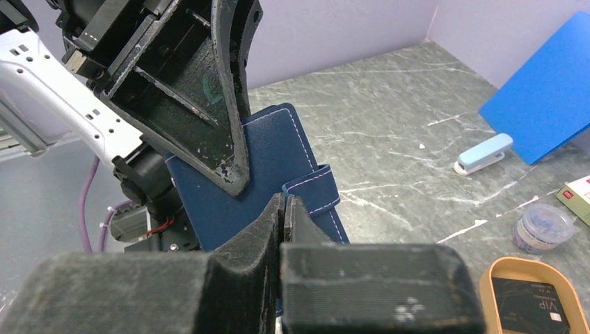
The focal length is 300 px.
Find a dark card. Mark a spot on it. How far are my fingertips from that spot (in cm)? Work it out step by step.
Where the fingertips would meet: pixel (288, 203), depth: about 14.9 cm
Dark card: pixel (527, 299), depth: about 38.9 cm
Forward = object depth - fingertip depth = 38.9 - 14.9 = 24.0 cm
Right of the fingertips: about 30.2 cm
Down from the fingertips: about 15.6 cm
Distance = sqrt(forward^2 + right^2 + down^2) = sqrt(24.0^2 + 30.2^2 + 15.6^2) = 41.6 cm
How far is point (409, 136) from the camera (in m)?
0.619
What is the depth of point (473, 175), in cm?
55.0
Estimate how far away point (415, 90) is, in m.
0.711
